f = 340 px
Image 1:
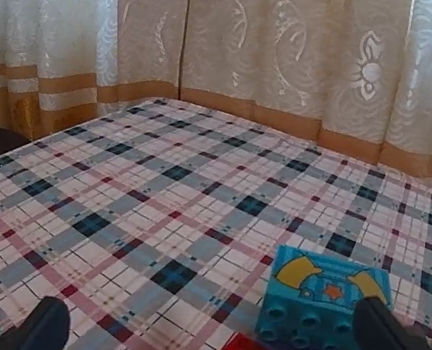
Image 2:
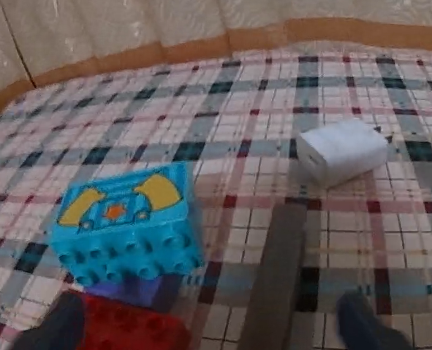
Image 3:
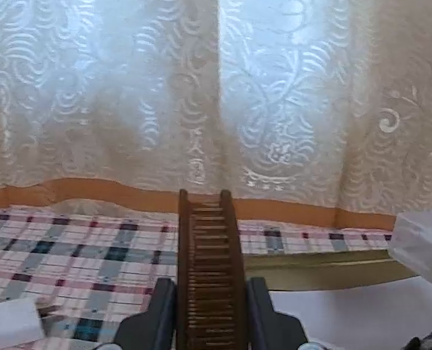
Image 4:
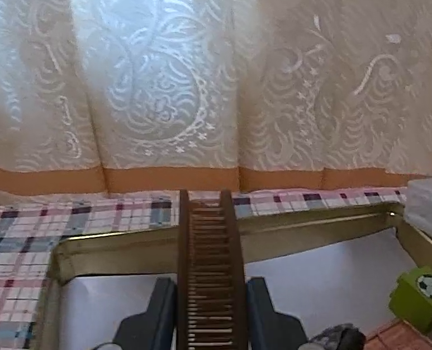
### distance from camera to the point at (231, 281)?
around 11.4 cm

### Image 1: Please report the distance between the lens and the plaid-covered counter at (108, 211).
around 26.7 cm

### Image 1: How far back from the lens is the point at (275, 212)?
around 29.1 cm

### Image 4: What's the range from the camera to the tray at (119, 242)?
around 22.5 cm

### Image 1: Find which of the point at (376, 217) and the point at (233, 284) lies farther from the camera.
the point at (376, 217)

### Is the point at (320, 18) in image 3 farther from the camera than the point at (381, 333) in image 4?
yes

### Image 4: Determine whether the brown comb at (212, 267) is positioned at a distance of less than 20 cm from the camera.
yes

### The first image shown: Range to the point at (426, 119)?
around 34.9 cm

